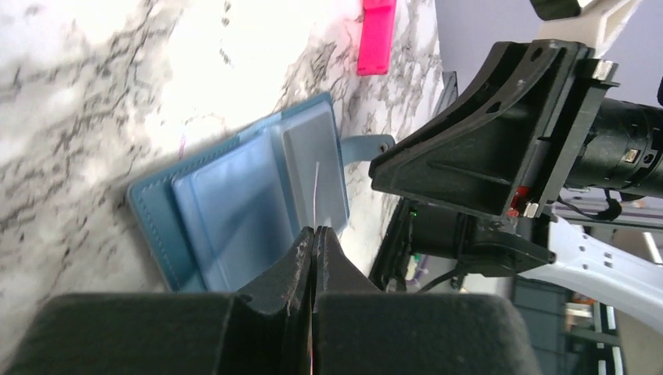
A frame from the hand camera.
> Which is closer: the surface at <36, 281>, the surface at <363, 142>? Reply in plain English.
Closer: the surface at <36, 281>
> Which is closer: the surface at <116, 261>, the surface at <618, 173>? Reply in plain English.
Closer: the surface at <116, 261>
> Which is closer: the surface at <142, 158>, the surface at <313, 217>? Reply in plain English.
Closer: the surface at <142, 158>
